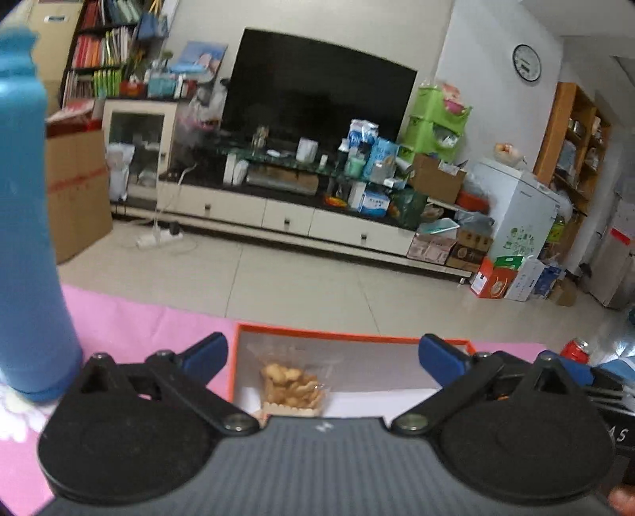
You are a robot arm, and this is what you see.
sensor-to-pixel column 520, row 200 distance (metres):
1.57
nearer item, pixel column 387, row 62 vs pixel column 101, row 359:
pixel column 101, row 359
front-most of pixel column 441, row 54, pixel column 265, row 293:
pixel column 265, row 293
